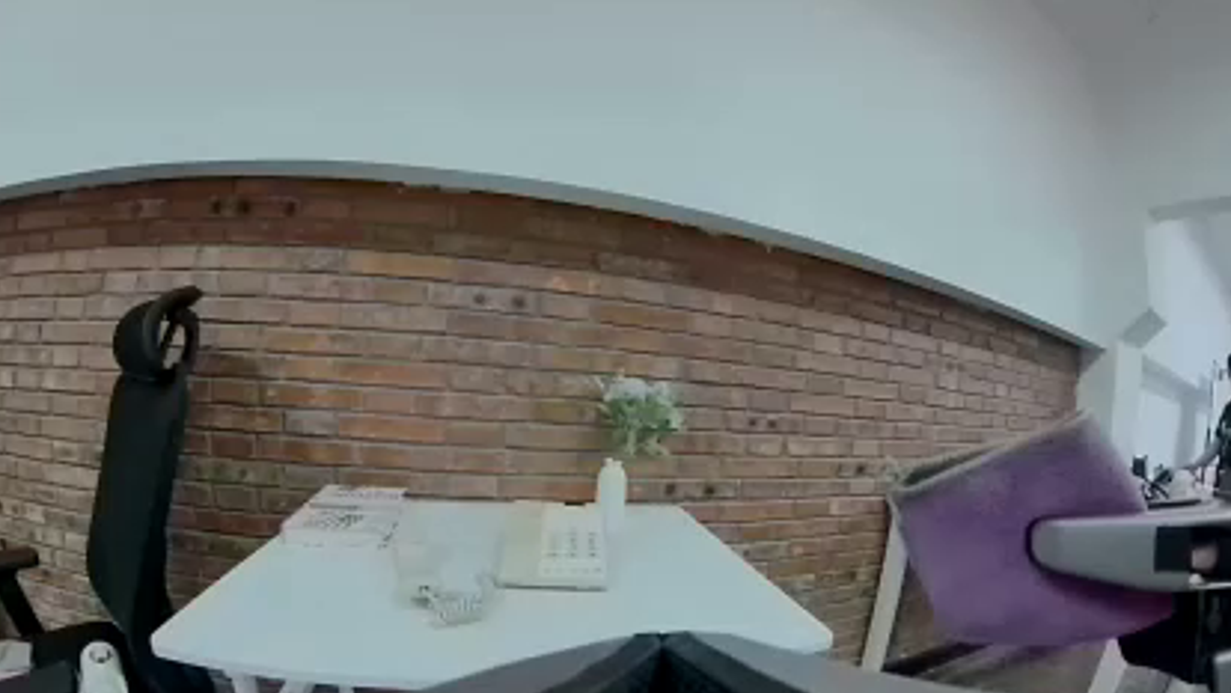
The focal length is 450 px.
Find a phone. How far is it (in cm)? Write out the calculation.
Location: (551, 542)
Endpoints: (503, 545), (605, 545)
Size in pixels = 605 - 503 = 102 px
Physical size ~ 15.3 cm
Depth = focal length * physical size / size in pixels = 450 * 15.3 / 102 = 67.5 cm
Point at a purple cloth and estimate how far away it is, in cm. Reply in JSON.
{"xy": [967, 513], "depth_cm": 19.9}
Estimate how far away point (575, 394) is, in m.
1.007
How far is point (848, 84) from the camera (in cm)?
100.3
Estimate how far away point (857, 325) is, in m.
1.241
